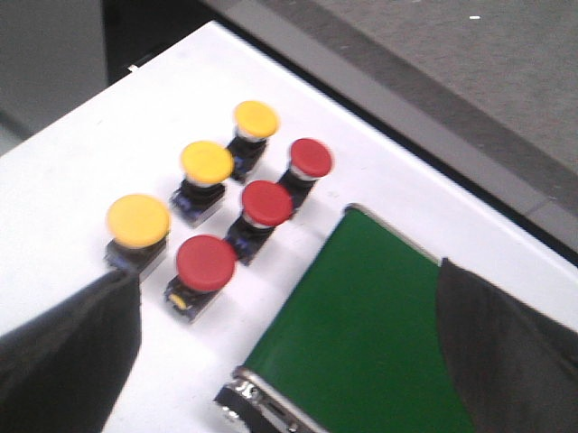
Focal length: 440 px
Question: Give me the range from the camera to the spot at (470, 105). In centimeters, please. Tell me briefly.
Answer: That's 42.4 centimetres.

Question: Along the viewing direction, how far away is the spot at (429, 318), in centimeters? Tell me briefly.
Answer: Depth: 31.6 centimetres.

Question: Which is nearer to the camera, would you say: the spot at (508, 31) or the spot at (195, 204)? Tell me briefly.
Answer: Pretty sure it's the spot at (195, 204).

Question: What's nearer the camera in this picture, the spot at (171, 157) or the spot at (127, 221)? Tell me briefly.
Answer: That's the spot at (127, 221).

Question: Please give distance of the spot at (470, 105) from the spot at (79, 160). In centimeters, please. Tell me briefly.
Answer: My estimate is 35.4 centimetres.

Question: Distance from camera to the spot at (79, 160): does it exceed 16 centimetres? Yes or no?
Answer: yes

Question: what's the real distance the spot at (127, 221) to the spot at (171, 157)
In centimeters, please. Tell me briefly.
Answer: The distance is about 13.3 centimetres.

